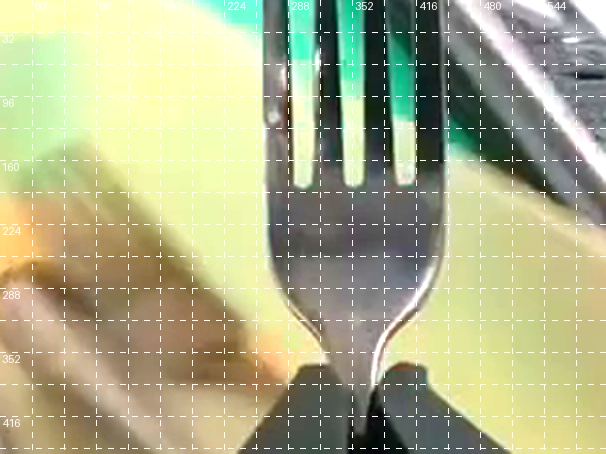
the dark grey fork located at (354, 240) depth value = 4 inches
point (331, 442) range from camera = 3 inches
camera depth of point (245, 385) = 8 inches
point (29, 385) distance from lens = 8 inches
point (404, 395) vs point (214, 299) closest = point (404, 395)
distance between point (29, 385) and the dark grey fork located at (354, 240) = 5 inches
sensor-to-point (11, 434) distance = 7 inches
